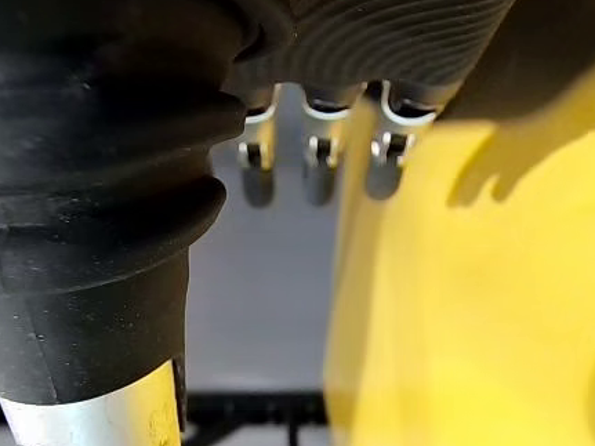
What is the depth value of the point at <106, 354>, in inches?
2.7 inches
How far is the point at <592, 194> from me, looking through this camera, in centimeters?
13.8 centimeters
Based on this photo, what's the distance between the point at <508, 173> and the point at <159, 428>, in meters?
0.150 meters
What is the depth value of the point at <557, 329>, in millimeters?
147 millimeters
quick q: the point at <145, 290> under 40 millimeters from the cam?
no
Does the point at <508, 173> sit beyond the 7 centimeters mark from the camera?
yes
